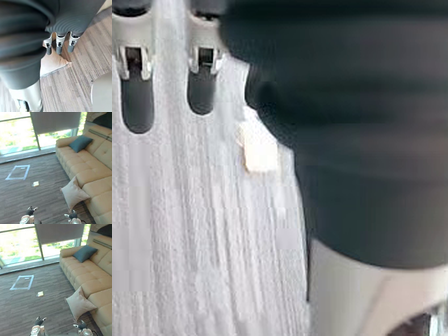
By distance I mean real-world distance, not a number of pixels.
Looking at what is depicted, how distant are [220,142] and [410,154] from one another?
840mm

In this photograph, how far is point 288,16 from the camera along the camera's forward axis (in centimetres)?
5.3

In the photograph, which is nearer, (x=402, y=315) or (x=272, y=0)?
(x=272, y=0)

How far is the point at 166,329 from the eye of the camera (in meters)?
0.724

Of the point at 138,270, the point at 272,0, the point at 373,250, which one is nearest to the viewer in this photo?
the point at 272,0

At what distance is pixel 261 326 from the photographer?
0.924 m

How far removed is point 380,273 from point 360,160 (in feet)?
0.088

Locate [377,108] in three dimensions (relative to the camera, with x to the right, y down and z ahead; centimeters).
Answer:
(1.3, -0.8, 5.9)

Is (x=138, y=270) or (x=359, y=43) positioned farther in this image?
(x=138, y=270)

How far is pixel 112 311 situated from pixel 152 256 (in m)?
0.123

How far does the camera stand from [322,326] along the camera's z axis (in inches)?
3.49

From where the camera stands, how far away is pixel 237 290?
0.882 meters

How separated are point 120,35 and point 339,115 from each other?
110mm

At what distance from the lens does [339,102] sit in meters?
0.059

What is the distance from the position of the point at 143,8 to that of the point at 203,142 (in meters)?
0.733

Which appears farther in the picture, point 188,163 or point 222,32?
point 188,163

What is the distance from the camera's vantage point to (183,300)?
76.6 cm

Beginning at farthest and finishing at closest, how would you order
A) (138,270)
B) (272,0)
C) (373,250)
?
(138,270), (373,250), (272,0)

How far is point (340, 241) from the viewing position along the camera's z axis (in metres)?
0.074

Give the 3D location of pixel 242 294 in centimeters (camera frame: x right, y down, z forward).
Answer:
(-8.5, 28.8, 89.2)

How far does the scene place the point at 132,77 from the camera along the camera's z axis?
0.158 m

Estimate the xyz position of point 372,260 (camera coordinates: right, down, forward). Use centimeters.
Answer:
(1.7, 1.7, 7.8)
